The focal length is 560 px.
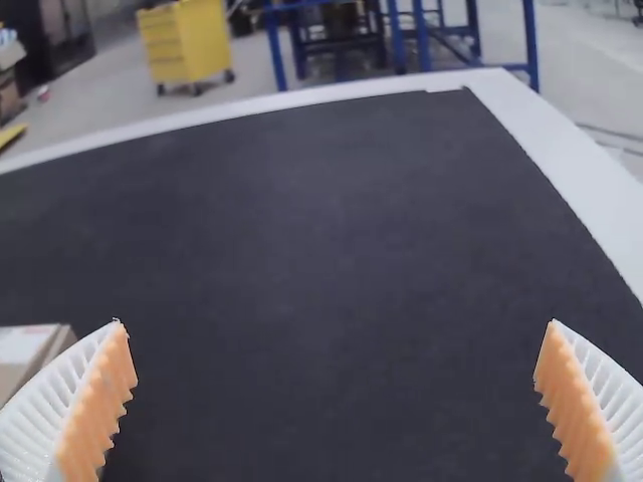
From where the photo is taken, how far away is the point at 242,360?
408 millimetres

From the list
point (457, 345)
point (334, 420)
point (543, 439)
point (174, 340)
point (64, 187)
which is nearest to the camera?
point (543, 439)

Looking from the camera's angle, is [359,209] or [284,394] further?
[359,209]

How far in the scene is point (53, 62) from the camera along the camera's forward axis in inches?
221.31

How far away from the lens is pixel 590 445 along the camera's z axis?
9.4cm

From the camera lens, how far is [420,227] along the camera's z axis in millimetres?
544

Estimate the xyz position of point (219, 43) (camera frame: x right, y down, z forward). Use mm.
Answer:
(-890, -1703, 4136)

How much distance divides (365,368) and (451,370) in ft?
0.201

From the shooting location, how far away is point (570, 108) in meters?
2.988

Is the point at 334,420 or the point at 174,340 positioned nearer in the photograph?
the point at 334,420

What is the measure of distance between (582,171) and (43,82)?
21.488 ft

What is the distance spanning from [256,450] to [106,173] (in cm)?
68.7

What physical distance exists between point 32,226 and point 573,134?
0.819 meters

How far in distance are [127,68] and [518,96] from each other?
559.1 centimetres

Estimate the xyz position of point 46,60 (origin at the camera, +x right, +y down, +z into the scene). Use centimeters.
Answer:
(-344.6, -235.1, 551.1)

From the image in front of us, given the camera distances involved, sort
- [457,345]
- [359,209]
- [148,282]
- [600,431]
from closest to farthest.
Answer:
[600,431]
[457,345]
[148,282]
[359,209]

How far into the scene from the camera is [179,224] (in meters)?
0.635

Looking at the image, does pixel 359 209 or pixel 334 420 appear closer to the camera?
pixel 334 420

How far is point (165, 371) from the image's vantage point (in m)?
0.409

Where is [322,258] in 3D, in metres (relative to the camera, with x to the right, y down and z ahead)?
(-0.007, 0.005, 0.522)

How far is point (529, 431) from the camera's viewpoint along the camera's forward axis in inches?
12.00

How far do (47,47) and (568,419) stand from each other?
6875 mm

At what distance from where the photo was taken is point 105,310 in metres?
0.496
